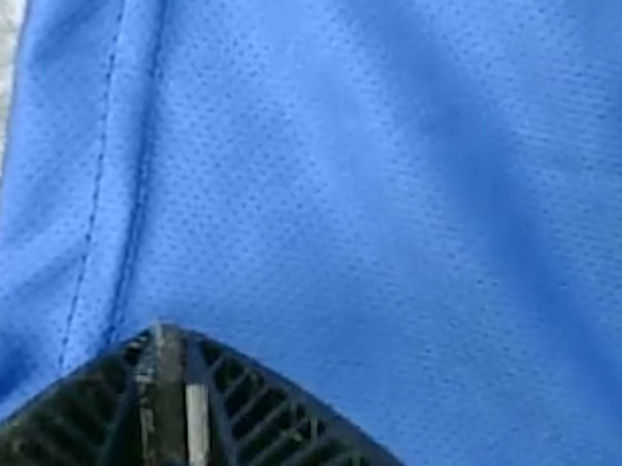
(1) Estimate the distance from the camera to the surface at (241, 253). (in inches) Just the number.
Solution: 5
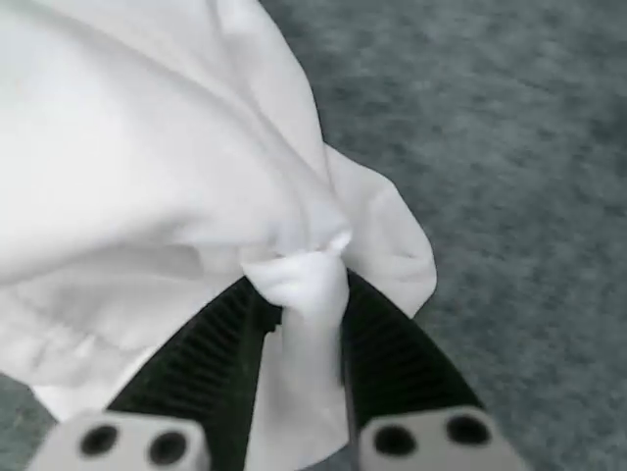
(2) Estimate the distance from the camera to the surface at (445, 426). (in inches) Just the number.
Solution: 3
